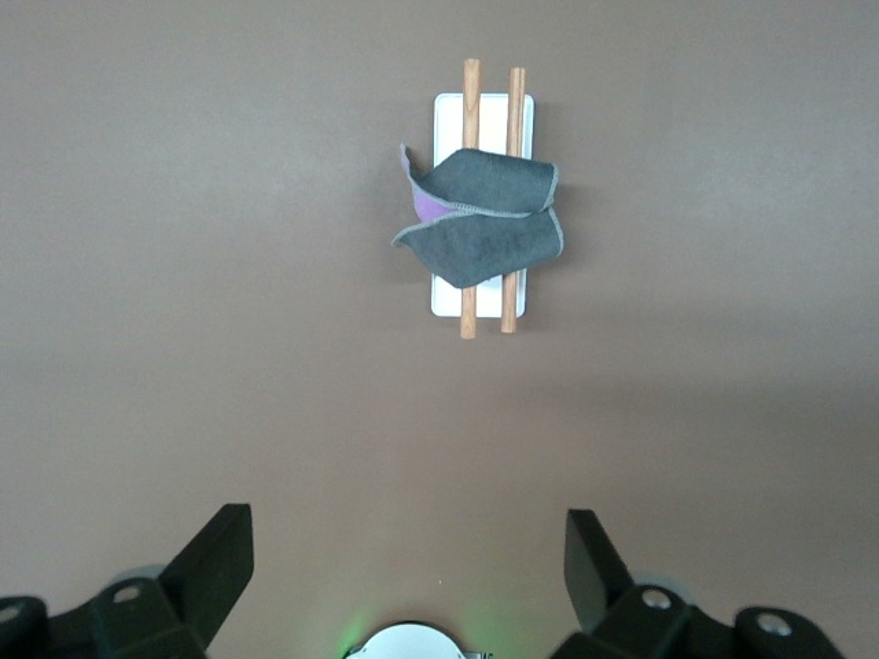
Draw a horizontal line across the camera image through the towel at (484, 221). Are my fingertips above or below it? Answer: below
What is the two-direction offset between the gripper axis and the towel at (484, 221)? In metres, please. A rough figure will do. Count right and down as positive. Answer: (0.05, -0.14)
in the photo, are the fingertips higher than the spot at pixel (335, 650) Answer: yes
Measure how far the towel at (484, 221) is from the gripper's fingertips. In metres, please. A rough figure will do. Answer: 0.35
